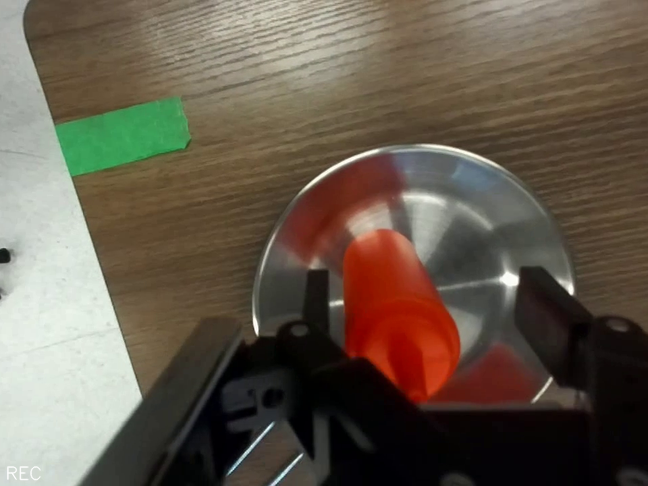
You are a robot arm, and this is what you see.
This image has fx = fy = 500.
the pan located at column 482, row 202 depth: 22.1 centimeters
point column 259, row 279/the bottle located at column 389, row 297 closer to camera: The bottle located at column 389, row 297
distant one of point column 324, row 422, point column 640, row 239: Point column 640, row 239
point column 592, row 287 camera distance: 23.7 centimeters
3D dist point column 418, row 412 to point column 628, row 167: 19.6 centimeters
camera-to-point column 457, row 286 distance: 23.8 centimeters
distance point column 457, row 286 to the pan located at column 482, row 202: 4.3 centimeters
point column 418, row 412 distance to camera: 8.7 centimeters
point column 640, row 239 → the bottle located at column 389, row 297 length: 14.9 centimeters
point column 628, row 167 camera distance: 22.4 centimeters
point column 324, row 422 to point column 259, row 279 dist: 12.5 centimeters
